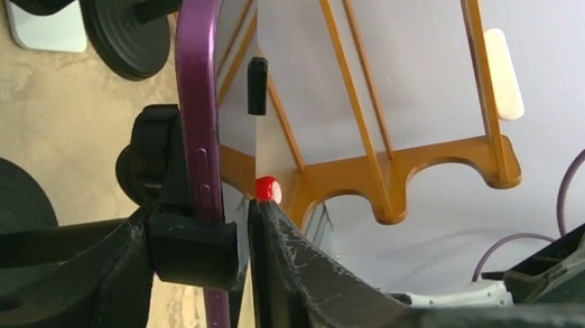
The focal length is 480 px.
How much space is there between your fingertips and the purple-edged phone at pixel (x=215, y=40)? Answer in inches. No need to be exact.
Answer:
approximately 3 in
